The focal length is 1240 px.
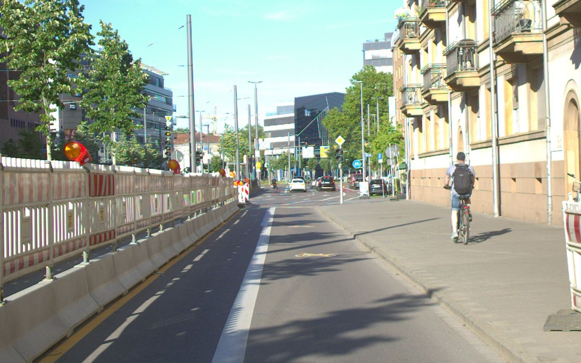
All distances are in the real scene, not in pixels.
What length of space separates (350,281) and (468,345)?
6.28 meters

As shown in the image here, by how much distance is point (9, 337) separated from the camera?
29.9 feet

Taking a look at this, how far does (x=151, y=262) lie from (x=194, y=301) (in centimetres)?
394

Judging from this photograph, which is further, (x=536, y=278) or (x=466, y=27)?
(x=466, y=27)

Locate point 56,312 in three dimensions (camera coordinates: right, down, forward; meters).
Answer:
(-2.06, 1.15, 10.89)

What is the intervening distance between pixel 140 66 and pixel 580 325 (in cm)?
2779

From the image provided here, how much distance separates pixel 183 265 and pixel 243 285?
11.8 feet

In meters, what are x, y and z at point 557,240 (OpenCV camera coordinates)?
(5.00, 1.10, 23.14)

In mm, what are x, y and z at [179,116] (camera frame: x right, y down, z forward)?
(-5539, -3216, 61530)

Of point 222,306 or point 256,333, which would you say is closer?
point 256,333

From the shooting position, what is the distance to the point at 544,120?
32.5 meters

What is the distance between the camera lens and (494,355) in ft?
33.0

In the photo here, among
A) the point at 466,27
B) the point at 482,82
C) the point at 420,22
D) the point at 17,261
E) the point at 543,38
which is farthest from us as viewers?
the point at 420,22

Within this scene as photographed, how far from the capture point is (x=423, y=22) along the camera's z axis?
204 feet

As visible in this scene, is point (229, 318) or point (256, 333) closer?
point (256, 333)

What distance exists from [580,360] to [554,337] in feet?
4.03

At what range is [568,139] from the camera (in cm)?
2919

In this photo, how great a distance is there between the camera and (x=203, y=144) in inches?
2511

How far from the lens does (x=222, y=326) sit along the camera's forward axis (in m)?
11.8

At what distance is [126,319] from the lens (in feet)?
40.9

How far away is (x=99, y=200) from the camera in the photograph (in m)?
14.0

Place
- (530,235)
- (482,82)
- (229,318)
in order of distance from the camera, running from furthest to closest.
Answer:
(482,82) → (530,235) → (229,318)

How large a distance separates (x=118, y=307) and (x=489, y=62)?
96.0ft
